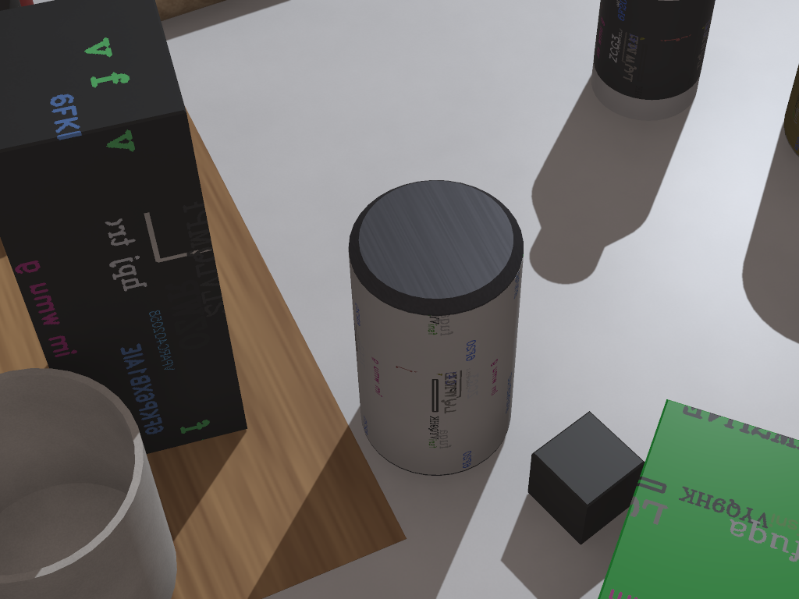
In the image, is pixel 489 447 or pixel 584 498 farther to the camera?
pixel 489 447

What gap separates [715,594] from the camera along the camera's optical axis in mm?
476

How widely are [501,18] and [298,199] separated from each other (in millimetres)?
171

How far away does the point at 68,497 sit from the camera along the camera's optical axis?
0.600 metres

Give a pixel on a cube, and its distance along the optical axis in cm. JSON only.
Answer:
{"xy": [584, 476], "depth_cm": 56.8}

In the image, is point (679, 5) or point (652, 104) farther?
point (652, 104)

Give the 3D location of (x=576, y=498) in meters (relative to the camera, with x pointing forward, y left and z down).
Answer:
(0.564, -0.071, 0.080)

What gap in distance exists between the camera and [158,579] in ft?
1.812

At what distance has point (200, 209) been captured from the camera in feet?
1.664

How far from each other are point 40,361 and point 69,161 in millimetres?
200

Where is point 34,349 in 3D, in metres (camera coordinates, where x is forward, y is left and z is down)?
(0.653, 0.168, 0.023)

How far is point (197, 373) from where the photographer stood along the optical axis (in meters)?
0.582

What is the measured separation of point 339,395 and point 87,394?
0.130 meters

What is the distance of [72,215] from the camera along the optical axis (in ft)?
1.612

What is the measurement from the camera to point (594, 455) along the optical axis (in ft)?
1.885

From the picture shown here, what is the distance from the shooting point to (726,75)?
755 mm

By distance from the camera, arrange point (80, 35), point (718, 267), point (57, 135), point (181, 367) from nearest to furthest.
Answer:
point (57, 135) → point (80, 35) → point (181, 367) → point (718, 267)

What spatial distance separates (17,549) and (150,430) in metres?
0.073
